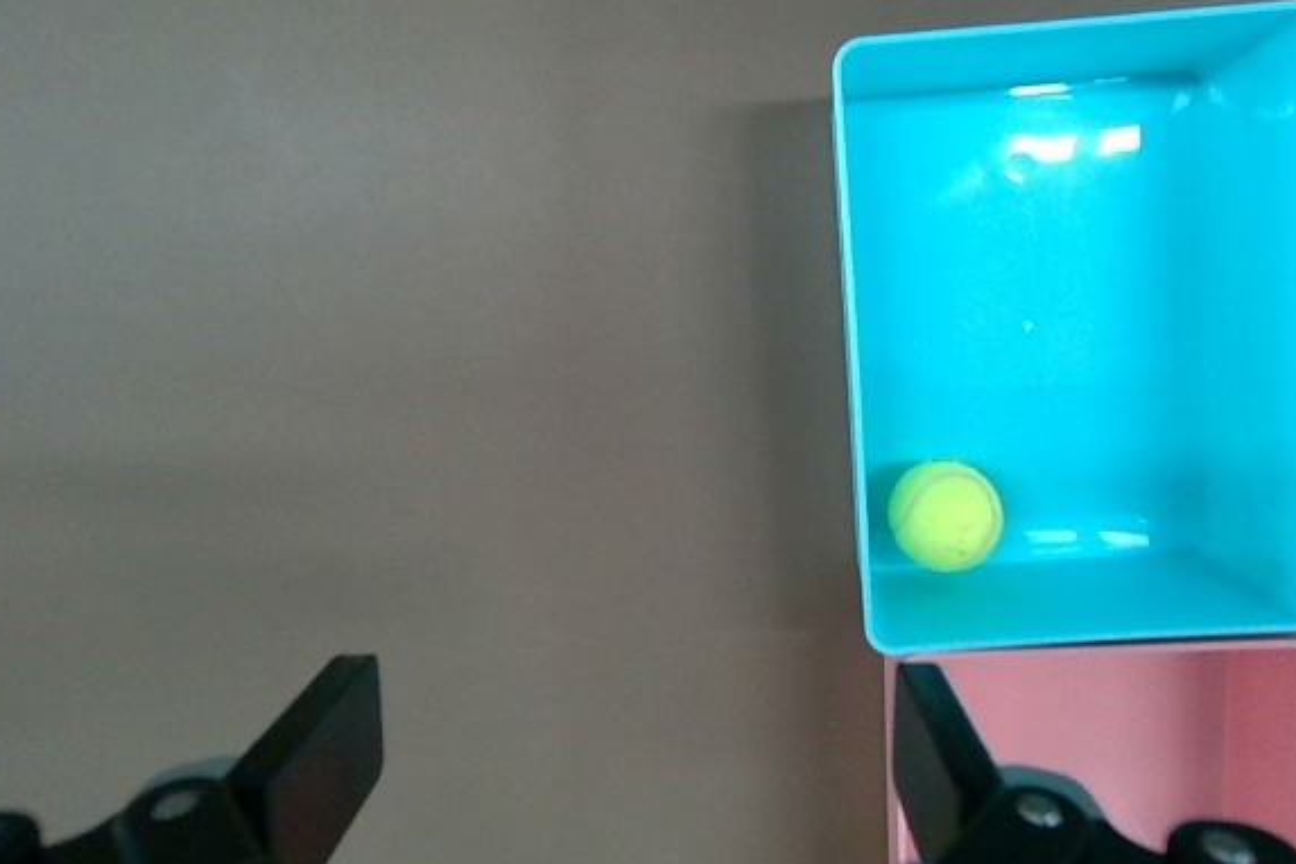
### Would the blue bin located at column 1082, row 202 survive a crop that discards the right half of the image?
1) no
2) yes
1)

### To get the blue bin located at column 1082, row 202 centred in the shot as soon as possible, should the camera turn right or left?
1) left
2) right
2)

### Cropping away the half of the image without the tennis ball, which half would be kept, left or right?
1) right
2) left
1)

